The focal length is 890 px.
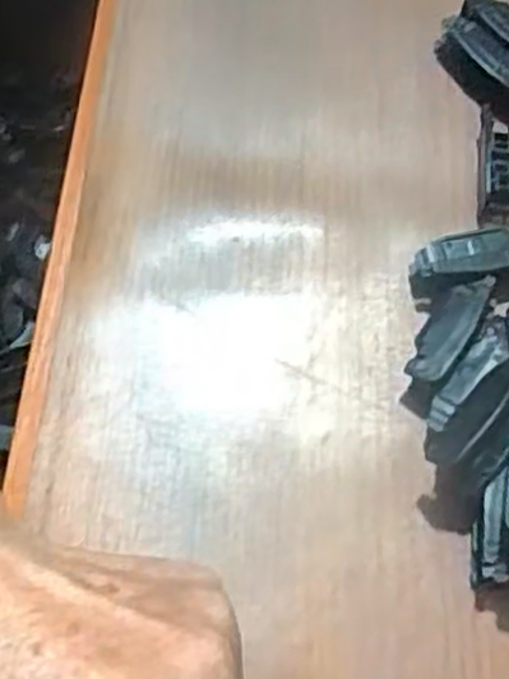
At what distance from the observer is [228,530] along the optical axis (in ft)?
0.977

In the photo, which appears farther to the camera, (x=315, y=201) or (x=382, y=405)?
(x=315, y=201)

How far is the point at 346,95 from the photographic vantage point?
1.228 ft

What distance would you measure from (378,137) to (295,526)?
16.4cm

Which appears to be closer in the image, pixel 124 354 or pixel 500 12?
pixel 124 354

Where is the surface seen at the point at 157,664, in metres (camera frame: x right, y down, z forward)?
(-0.021, 0.072, 0.211)

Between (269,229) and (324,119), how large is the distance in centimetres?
6.0

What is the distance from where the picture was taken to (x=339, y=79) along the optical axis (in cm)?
37.8

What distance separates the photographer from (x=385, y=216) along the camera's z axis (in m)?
0.348

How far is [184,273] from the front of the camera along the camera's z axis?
33.6 cm

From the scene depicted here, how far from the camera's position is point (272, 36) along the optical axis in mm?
389

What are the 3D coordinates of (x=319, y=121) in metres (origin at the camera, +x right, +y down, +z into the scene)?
(0.027, -0.092, 0.367)

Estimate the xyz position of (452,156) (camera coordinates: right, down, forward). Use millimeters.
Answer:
(82, -76, 360)

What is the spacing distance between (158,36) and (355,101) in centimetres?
9.0

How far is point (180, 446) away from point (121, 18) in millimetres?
190

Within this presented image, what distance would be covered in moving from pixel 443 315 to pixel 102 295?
0.406ft

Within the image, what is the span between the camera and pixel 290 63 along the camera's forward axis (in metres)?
0.382

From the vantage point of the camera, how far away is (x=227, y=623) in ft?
0.767

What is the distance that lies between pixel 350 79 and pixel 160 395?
162 mm

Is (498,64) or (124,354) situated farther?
(498,64)

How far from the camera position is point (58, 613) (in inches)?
8.69
